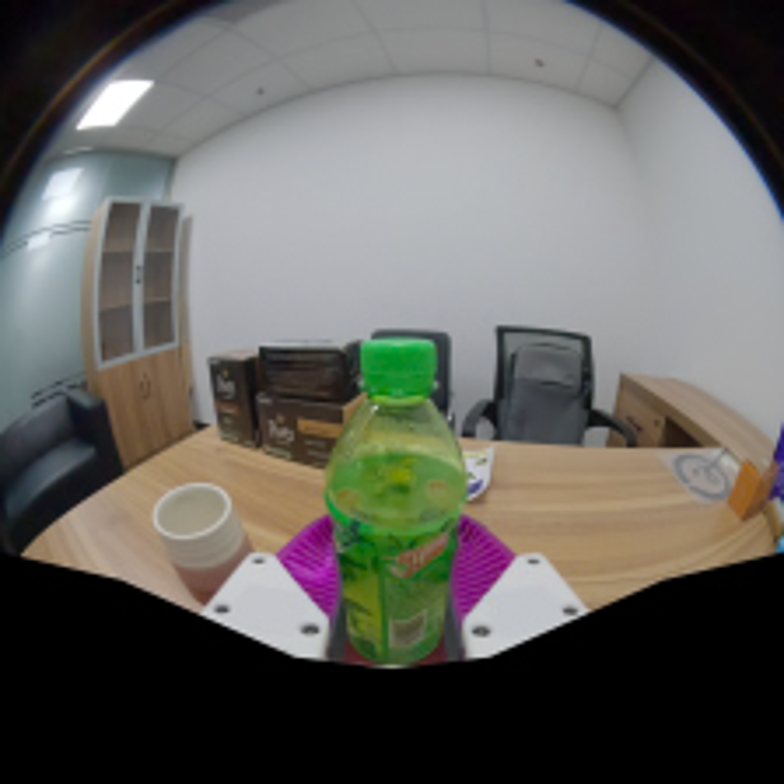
- Suppose the white mug is dragged straight away from the green plastic bottle at (397, 474). Which way does it move in the camera's view, left or right?
A. right
B. left
- B
- Reading the scene right to left like a line of text, which comes first, the white mug or the green plastic bottle at (397, 474)?
A. the green plastic bottle
B. the white mug
- A
- If this photo were flipped upside down, would the white mug appear below the bright green cap at (397, 369)?
A. yes
B. no
- B
- Would the bright green cap at (397, 369) take up more of the picture if it were relocated to the white mug's position?
A. yes
B. no
- B
- In top-left-origin pixel coordinates, is the y of the bright green cap at (397, 369) minus the y of the white mug positive or negative?
A. negative
B. positive
- A
- If a ripple spread out evenly in all directions from the camera, which object would it pass second, the white mug or the bright green cap at (397, 369)?
A. the white mug
B. the bright green cap
- A
